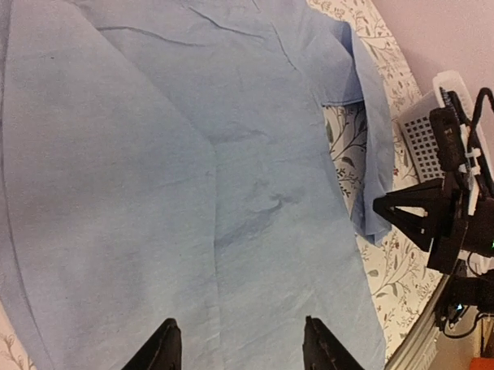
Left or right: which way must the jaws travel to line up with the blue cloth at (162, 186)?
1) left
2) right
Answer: 1)
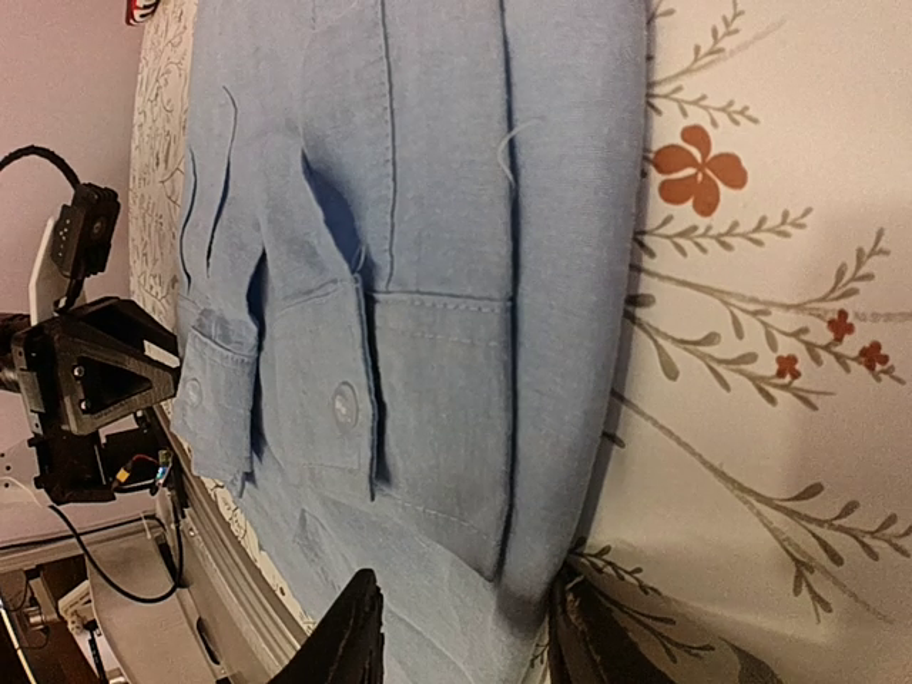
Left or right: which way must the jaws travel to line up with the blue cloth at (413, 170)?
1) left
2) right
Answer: 1)
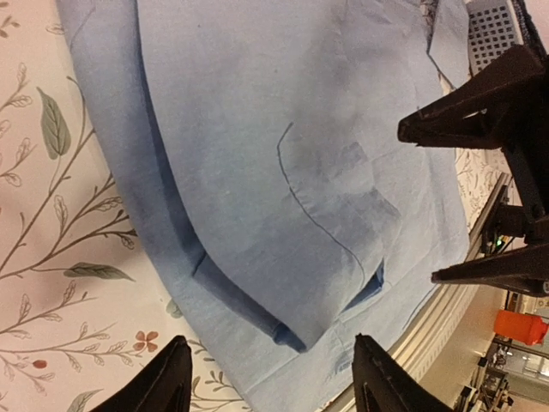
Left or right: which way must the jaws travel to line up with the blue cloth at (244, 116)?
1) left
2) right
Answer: 1)
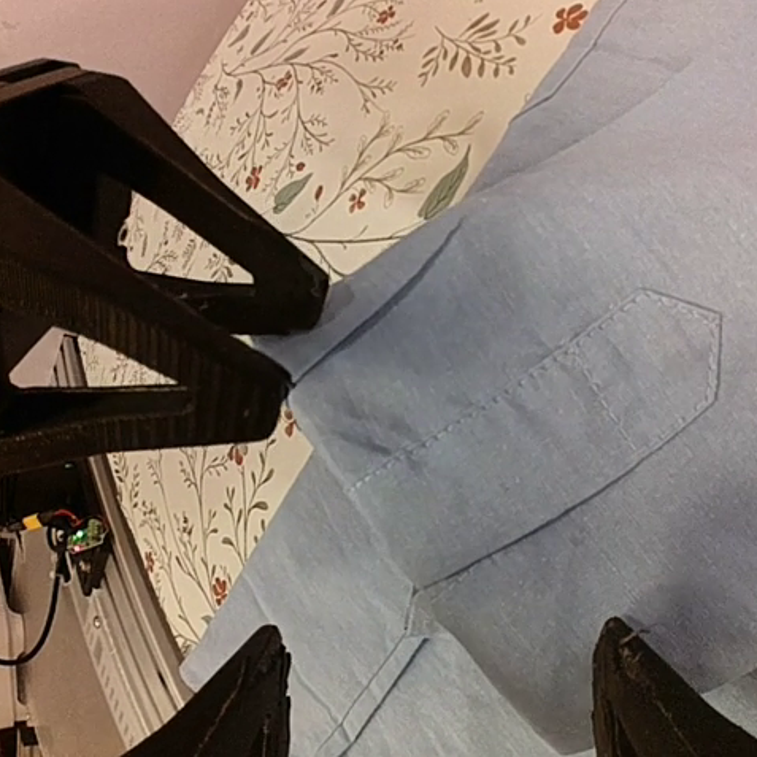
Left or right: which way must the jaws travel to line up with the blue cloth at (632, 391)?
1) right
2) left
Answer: 1)
